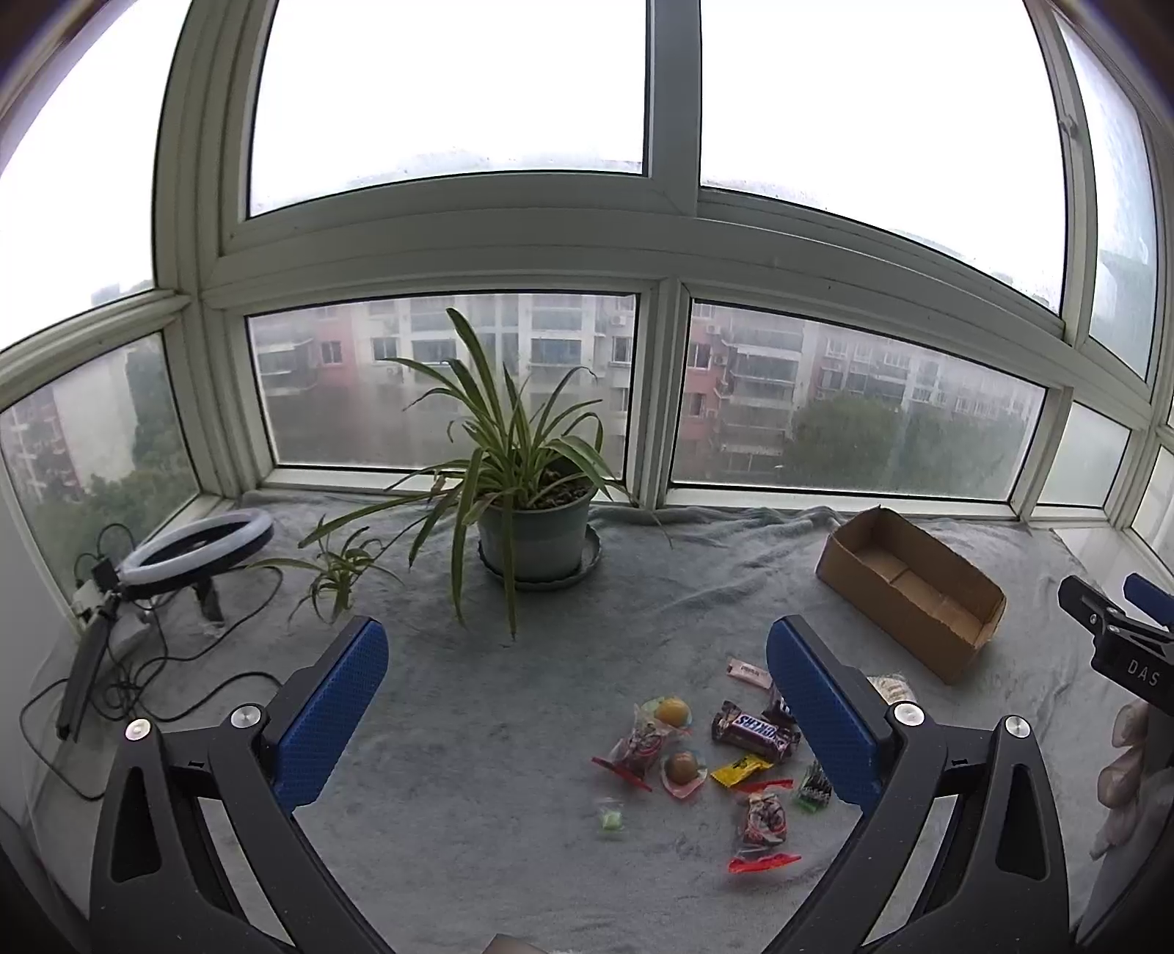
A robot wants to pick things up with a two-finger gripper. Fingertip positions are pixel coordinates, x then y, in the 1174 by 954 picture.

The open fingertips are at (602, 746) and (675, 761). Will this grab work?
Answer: Yes

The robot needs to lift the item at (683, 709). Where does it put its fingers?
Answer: [[621, 727], [674, 749]]

